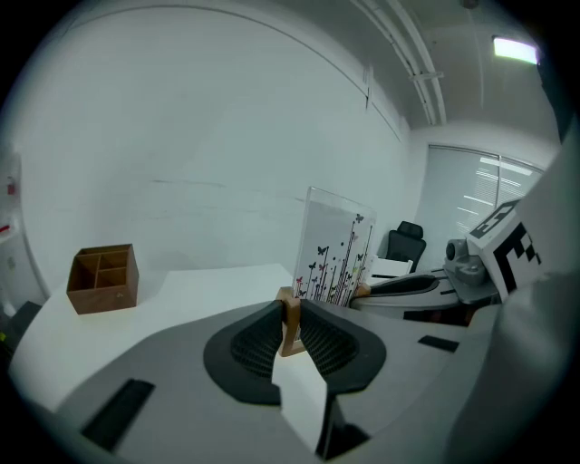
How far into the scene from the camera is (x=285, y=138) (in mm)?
663

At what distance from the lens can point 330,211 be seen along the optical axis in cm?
10.7

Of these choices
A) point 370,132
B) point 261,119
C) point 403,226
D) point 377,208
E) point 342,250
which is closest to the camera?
point 342,250

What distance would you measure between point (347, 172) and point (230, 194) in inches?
33.98

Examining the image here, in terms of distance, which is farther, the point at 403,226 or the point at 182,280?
the point at 403,226

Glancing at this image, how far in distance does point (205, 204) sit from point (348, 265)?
65.8 cm

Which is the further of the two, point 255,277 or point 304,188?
point 304,188

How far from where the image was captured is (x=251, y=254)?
775 millimetres

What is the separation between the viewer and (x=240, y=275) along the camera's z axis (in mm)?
501

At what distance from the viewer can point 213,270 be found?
484 millimetres

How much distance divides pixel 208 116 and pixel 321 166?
2.269ft

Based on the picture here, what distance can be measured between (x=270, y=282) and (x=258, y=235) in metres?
0.332

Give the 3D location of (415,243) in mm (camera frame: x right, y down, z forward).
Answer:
(1611, 129, 1386)

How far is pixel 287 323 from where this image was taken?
0.100 metres

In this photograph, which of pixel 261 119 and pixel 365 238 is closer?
pixel 365 238

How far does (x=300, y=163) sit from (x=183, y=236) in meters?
0.742

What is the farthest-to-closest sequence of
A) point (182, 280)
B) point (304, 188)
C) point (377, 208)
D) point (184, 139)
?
point (377, 208)
point (304, 188)
point (184, 139)
point (182, 280)

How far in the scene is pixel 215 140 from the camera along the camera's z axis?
1.657ft

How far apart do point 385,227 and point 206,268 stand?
1932 mm

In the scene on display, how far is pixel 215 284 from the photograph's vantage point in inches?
16.51

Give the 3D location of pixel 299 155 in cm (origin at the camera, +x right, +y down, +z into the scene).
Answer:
(5.9, -45.6, 73.6)

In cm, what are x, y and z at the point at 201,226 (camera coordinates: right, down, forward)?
(-42.2, -3.4, 59.3)

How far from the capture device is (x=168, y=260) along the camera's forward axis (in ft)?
1.782
